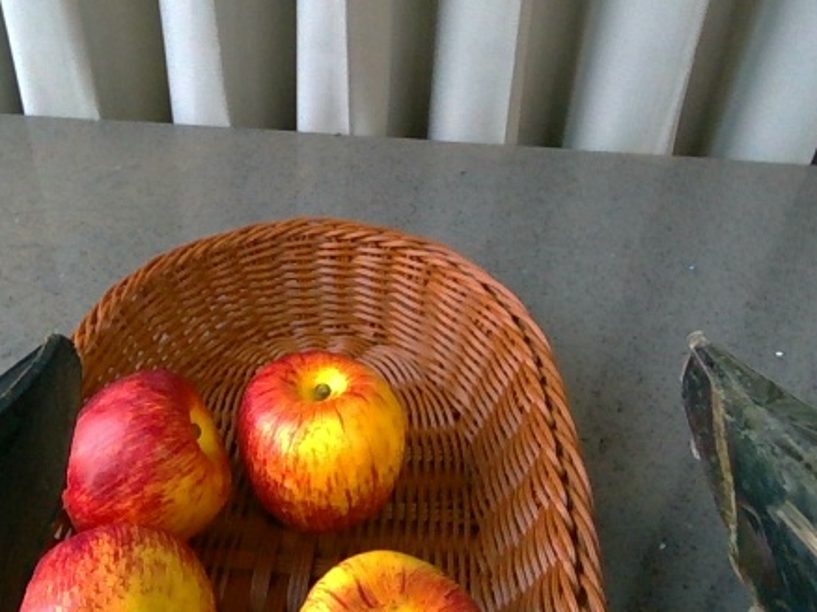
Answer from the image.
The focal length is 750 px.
Q1. To line the hand up with the wicker basket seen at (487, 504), how far left or right, and how far up or down?
A1. right: 7.0 cm / down: 20.5 cm

Q2. How far is the wicker basket beyond where the jaws currently end, along the gripper axis?
A2. 13.8 cm

